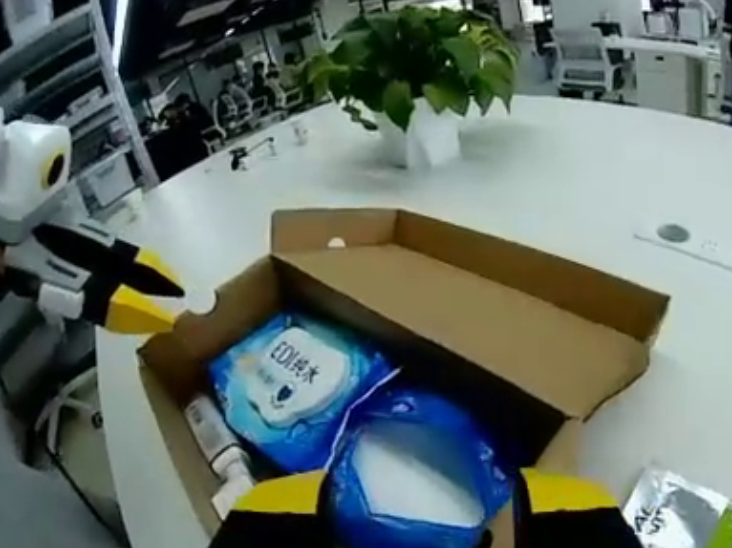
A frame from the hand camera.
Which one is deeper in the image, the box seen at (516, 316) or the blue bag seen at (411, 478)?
The box.
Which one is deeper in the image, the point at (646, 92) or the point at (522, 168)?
The point at (646, 92).
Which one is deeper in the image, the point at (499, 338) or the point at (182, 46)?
The point at (182, 46).
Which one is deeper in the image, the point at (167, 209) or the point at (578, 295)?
The point at (167, 209).
